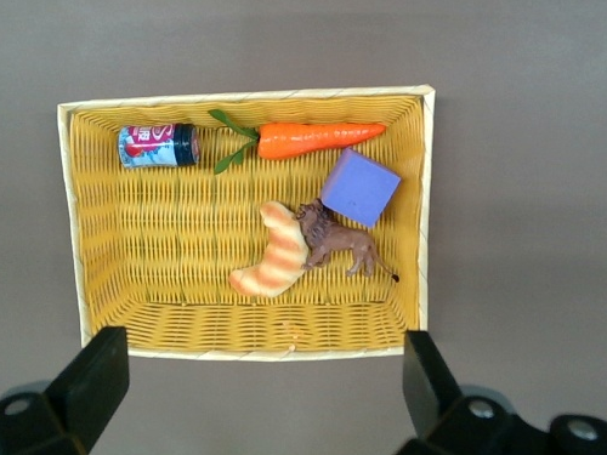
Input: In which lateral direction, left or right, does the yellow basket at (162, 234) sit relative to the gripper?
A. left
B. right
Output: A
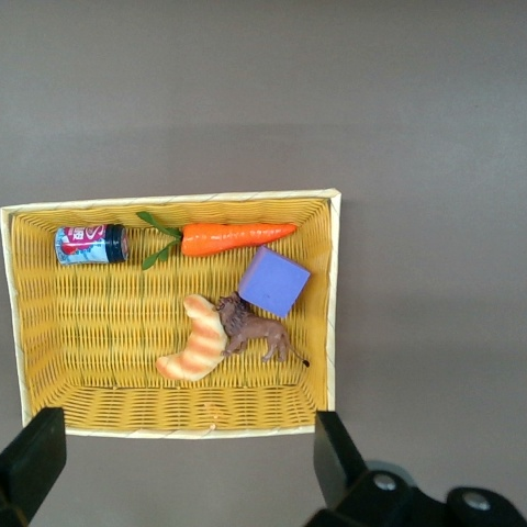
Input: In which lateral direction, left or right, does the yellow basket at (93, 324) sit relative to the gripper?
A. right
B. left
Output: B
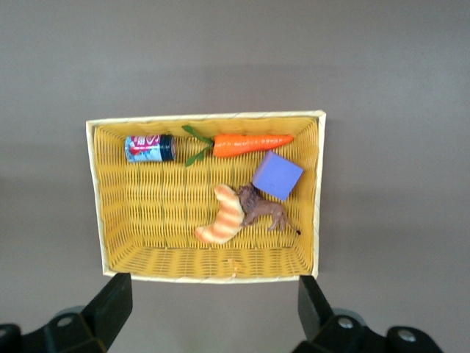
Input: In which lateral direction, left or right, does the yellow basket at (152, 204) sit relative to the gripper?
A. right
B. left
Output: B
